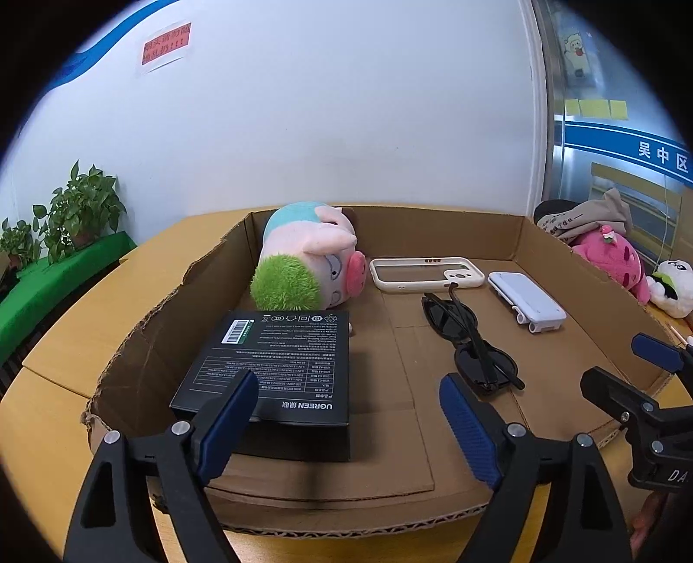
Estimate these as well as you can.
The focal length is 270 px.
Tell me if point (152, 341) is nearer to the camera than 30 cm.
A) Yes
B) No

A) Yes

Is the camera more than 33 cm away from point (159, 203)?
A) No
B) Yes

B) Yes

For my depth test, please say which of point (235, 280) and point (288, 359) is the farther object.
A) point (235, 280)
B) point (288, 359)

A) point (235, 280)

